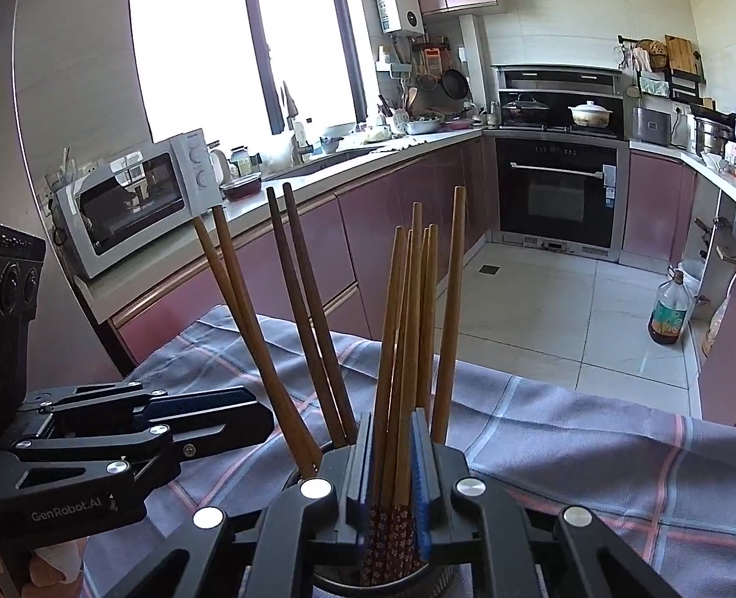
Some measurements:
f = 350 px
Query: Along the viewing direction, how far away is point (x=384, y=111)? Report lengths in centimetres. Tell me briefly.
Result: 197.4 centimetres.
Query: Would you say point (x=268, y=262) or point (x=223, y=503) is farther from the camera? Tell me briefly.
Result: Point (x=268, y=262) is further.
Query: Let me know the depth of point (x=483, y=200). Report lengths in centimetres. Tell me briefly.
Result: 215.5 centimetres.
